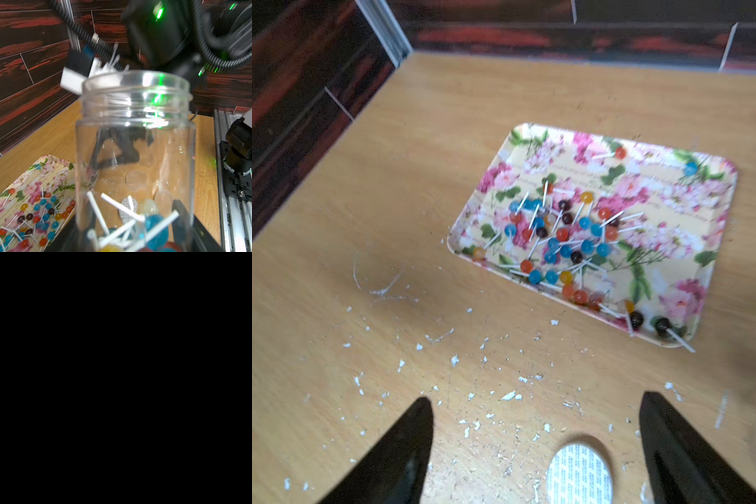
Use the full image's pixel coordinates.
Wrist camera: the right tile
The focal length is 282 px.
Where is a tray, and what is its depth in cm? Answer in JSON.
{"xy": [703, 208], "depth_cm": 30.7}
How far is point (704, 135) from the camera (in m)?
0.349
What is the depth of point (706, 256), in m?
0.284
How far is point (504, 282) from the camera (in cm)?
33.8
